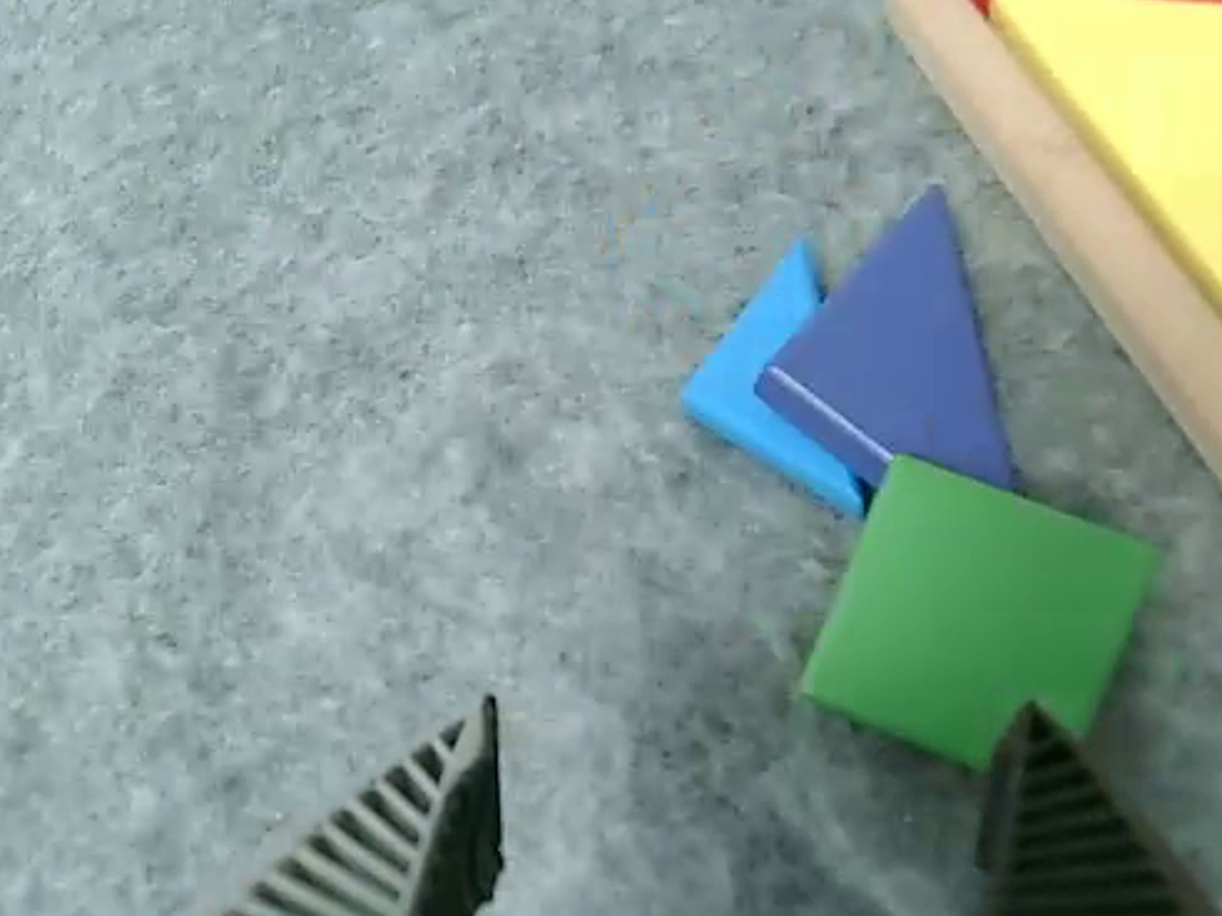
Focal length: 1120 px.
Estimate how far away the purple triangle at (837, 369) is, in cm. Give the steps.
Real size ≈ 3.0 cm
Edges: (756, 389), (979, 336)
Size in the image = sqrt((979 - 756)^2 + (389 - 336)^2) = 229 px
Distance from the camera = focal length * real size / size in the image = 1120 * 3.0 / 229 = 14.7 cm
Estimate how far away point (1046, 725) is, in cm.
11.0
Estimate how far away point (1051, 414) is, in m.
0.15
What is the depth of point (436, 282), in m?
0.20
